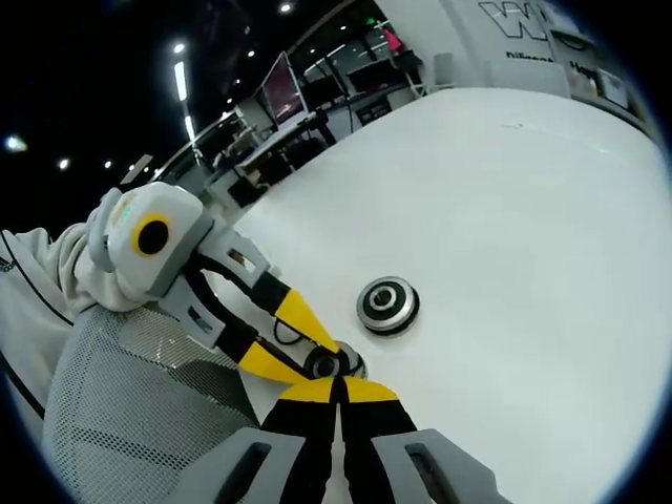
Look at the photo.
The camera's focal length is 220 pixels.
Depth of the wheel @ (386,303) from the viewer (millimetres)?
144

Let's figure out how wide the wheel @ (386,303) is. Measure in millimetres.
42

